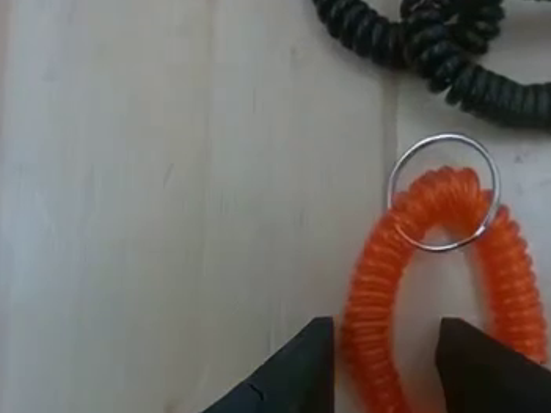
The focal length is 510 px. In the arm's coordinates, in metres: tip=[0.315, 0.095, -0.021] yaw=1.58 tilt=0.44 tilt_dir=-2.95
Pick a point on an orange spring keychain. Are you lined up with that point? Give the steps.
Orange spring keychain: pixel (374, 308)
Where the gripper would land: (389, 335)
Error right in the image ~ -0.003 m
Error up in the image ~ 0.006 m
Image right, in the arm's axes = (cos(yaw), sin(yaw)) = (cos(1.58), sin(1.58)) = (-0.009, 1.000)
Image up, in the arm's axes = (-sin(yaw), cos(yaw)) = (-1.000, -0.009)
Move = error right * image right + error up * image up = -0.003 * (-0.009, 1.000) + 0.006 * (-1.000, -0.009) = (-0.006, -0.003) m
New position = tip + move = (0.315, 0.095) + (-0.006, -0.003) = (0.309, 0.092) m
Distance to move = sqrt((-0.006)**2 + (-0.003)**2) = 0.007 m
Lined up (within 0.02 m)? 0.007 < 0.02, so yes
